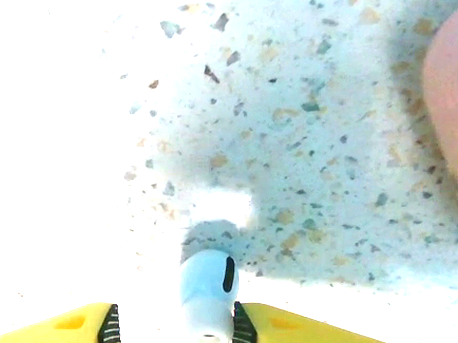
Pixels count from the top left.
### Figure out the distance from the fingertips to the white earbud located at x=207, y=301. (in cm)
0.9 centimeters away.

